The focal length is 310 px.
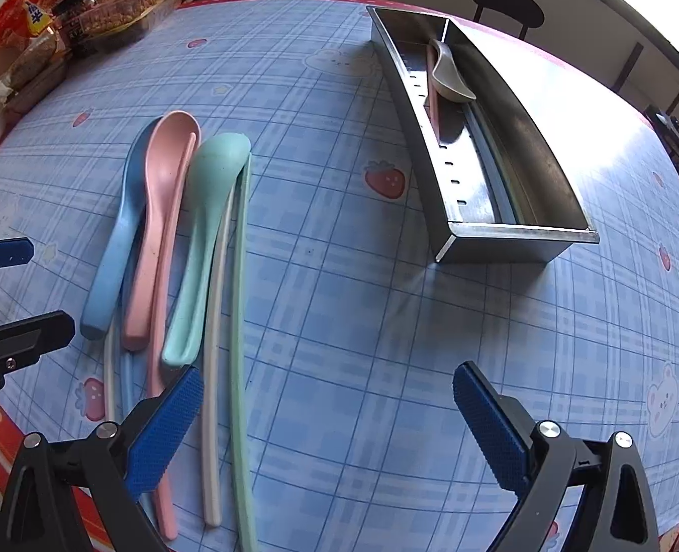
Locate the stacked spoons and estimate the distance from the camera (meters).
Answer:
(162,223), 0.143 meters

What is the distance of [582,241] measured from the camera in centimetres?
12.1

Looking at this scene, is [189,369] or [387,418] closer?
[189,369]

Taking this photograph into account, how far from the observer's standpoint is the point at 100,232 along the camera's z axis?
15.8 cm

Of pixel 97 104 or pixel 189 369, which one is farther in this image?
pixel 97 104

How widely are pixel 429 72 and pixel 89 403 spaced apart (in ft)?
1.19

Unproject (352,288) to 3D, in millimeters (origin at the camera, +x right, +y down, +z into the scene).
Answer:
(6, 6, 151)

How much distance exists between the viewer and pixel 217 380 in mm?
129

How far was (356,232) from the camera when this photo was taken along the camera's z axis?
0.16 m

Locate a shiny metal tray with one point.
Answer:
(519,239)

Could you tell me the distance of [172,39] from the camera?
27.8 centimetres

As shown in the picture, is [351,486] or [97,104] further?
[97,104]

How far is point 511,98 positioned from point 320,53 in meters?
0.18

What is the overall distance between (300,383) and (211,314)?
5.3 centimetres

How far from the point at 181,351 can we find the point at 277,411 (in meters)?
0.05

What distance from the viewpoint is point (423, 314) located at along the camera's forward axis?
147 millimetres

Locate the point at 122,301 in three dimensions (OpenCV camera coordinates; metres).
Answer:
(-0.118, 0.014, 0.138)

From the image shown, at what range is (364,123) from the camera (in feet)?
0.66

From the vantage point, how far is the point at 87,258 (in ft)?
0.49
